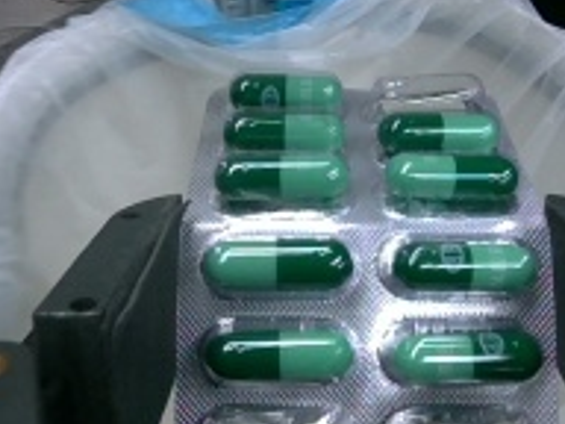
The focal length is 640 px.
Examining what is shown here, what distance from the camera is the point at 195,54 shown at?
203 millimetres

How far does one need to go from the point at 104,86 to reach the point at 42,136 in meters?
0.03

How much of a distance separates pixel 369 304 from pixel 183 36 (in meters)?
0.14

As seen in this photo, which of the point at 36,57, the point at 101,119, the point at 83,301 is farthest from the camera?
the point at 101,119

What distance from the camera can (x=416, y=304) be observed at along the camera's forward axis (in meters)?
0.09

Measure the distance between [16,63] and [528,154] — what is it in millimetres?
162

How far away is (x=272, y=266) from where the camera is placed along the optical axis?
3.57 inches

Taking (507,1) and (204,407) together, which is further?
(507,1)

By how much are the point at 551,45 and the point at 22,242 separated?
0.17 m

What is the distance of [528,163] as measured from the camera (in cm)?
21.1

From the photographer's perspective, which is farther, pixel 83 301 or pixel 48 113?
pixel 48 113

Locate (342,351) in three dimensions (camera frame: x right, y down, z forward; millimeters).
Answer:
(8, 19, 86)

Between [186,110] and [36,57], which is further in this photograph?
[186,110]

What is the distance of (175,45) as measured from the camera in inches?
7.91

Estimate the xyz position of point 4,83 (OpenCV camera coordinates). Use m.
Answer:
(-0.076, -0.035, 0.178)

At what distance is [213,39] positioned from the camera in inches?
7.90

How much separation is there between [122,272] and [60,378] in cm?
1.4

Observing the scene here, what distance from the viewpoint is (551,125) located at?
203mm

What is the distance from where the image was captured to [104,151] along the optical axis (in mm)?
217

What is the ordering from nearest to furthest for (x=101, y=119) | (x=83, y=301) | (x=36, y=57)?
(x=83, y=301)
(x=36, y=57)
(x=101, y=119)

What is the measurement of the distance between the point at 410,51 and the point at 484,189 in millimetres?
140

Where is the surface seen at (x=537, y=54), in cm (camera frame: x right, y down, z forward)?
(8.4, -5.2, 20.4)

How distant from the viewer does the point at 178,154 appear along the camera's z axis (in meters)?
0.24
